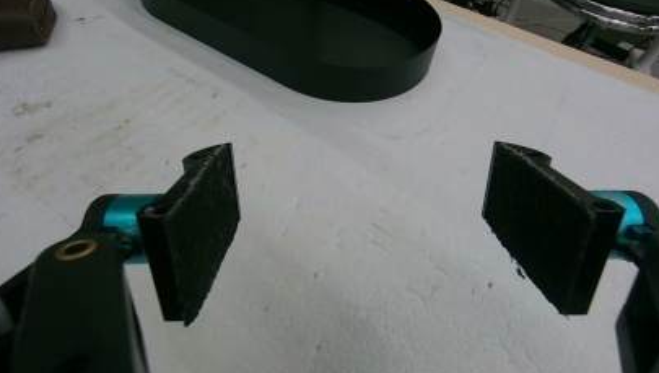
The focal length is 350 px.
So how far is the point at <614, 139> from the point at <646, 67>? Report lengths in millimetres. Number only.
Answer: 1725
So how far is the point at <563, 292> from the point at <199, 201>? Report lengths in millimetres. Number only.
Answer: 88
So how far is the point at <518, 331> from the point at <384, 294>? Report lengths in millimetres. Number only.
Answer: 62
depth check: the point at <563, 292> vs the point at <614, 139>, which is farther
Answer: point at <614, 139>
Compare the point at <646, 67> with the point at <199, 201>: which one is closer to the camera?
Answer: point at <199, 201>
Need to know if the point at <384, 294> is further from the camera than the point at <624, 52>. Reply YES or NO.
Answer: NO.
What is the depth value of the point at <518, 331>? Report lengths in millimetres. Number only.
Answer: 160
